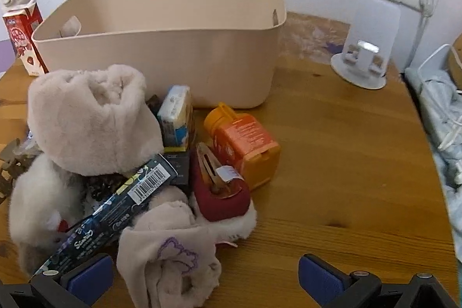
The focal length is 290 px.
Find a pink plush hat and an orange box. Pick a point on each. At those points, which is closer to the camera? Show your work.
Pink plush hat: at (92, 122), depth ≈ 20.6 cm
Orange box: at (247, 149), depth ≈ 24.7 cm
Comparison: 20.6 < 24.7
Closer: pink plush hat
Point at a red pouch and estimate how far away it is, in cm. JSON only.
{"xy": [220, 209], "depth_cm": 23.0}
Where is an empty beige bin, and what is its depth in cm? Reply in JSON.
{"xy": [173, 67], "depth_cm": 30.1}
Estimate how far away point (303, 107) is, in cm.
34.8
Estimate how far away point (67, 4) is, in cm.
32.3
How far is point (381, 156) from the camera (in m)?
0.310
